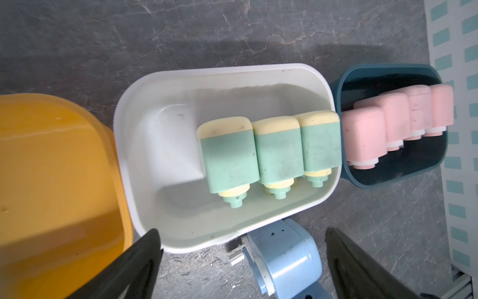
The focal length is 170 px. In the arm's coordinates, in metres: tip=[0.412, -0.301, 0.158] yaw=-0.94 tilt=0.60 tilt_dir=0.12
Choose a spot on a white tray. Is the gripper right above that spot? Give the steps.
White tray: at (155, 108)
Going straight down, the gripper lands at: (207, 189)
Gap right in the image: about -0.064 m
Gap up in the image: about 0.097 m
Image right, in the arm's axes = (cos(yaw), sin(yaw)) = (cos(-0.94), sin(-0.94)) = (0.590, -0.808)
Image up, in the arm's axes = (-sin(yaw), cos(yaw)) = (0.808, 0.590)
Move = gap right * image right + gap up * image up = -0.064 * (0.590, -0.808) + 0.097 * (0.808, 0.590) = (0.041, 0.109) m
Goal = tip + move = (0.412, -0.301) + (0.041, 0.109) = (0.453, -0.192) m
Length of the move = sqrt(0.041^2 + 0.109^2) = 0.116 m
Lined up (within 0.02 m)? 0.116 >= 0.02, so no
